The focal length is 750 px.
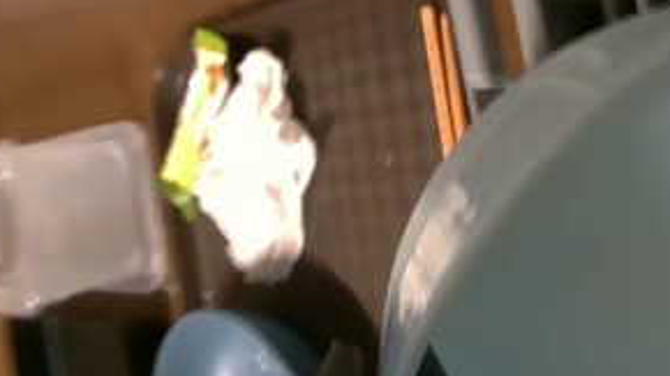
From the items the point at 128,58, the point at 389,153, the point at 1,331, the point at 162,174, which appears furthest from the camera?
the point at 1,331

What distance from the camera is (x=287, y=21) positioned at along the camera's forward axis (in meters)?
0.455

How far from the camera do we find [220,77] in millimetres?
478

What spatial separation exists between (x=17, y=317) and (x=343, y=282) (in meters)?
0.468

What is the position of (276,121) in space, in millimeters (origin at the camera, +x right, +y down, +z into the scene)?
(-35, -41, 451)

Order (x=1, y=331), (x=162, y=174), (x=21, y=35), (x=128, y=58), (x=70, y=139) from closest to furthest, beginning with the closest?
(x=162, y=174) → (x=128, y=58) → (x=70, y=139) → (x=21, y=35) → (x=1, y=331)

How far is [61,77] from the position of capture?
2.335 feet

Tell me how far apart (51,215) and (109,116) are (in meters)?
0.161

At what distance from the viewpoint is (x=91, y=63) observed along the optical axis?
2.174 feet

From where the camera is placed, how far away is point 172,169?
0.544 metres

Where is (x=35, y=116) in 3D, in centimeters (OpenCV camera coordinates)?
(-30.4, -7.4, 77.1)

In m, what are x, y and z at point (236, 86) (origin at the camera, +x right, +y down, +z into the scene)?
(-0.062, -0.065, 0.476)

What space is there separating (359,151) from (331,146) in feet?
0.076

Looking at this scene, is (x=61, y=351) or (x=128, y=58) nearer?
(x=128, y=58)

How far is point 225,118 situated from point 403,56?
13.7cm

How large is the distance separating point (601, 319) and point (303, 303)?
0.359m

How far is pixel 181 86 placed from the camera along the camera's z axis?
542 millimetres

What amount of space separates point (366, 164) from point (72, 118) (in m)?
0.388

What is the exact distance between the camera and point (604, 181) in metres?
0.129

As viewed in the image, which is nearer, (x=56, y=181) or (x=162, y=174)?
(x=162, y=174)

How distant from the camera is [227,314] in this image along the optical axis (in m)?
0.483

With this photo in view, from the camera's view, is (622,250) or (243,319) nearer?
(622,250)

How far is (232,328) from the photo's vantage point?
0.507 metres
